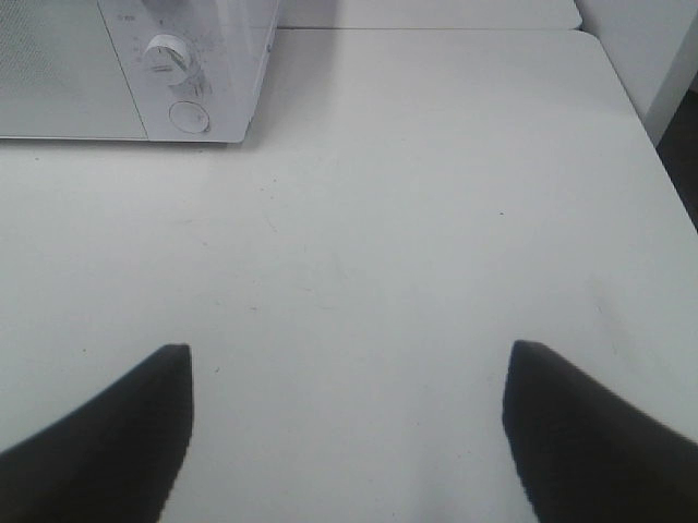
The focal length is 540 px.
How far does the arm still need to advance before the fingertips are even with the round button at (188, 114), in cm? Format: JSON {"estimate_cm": 41.0}
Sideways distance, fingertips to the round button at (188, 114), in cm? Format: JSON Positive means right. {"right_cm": -13.8}
